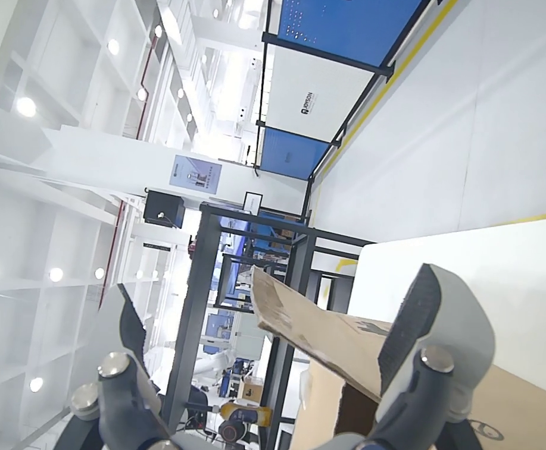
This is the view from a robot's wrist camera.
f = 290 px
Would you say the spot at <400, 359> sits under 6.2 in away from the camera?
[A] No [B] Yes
B
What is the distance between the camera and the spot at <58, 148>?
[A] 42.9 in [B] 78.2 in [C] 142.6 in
C
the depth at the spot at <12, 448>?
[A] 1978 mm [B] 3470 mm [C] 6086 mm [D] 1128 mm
B
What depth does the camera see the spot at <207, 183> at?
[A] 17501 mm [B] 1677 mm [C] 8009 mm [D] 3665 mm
D
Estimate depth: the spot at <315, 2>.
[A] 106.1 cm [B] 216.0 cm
B
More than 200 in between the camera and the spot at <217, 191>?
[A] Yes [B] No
B
